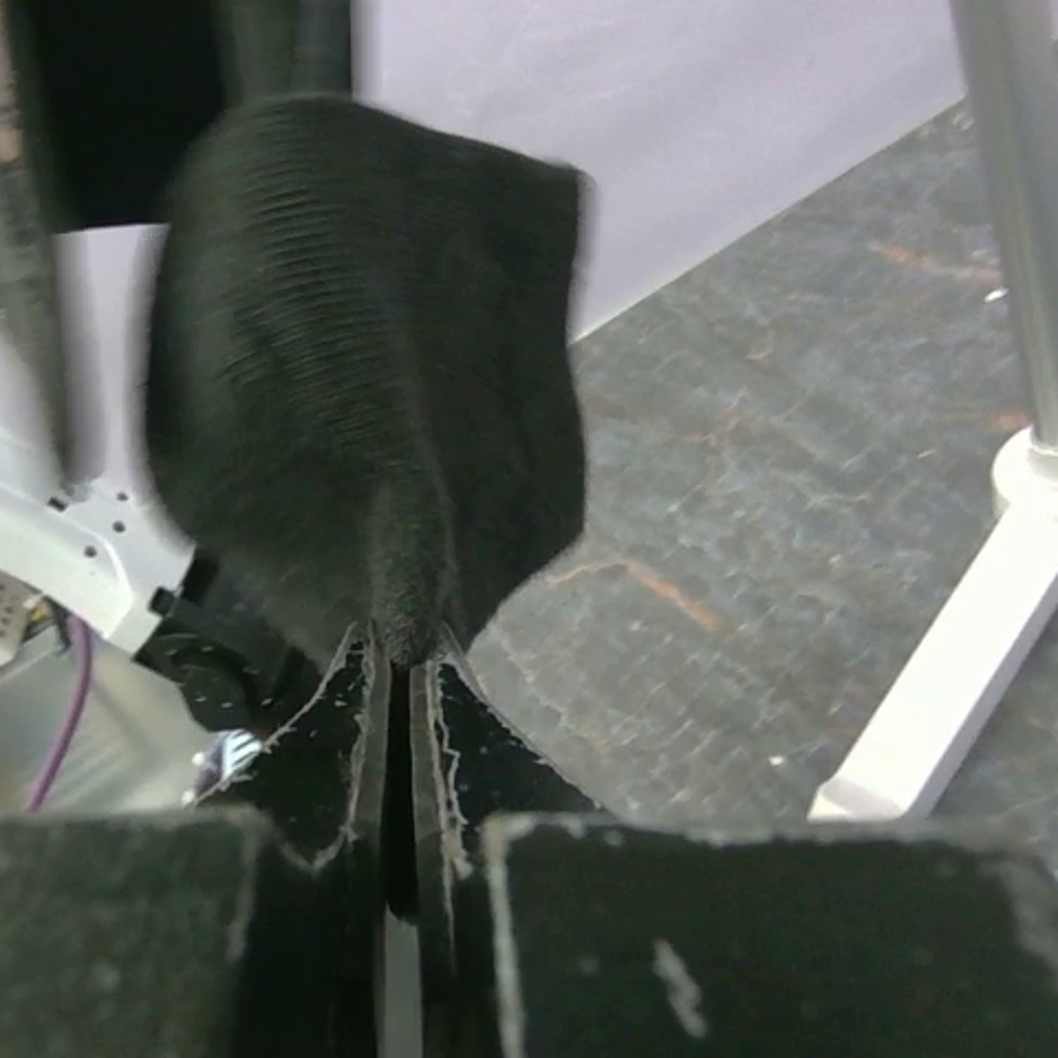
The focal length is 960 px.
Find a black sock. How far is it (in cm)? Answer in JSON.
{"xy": [366, 375], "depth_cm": 13.0}
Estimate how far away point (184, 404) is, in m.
0.137
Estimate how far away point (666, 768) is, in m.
0.428
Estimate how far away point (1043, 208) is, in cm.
30.4
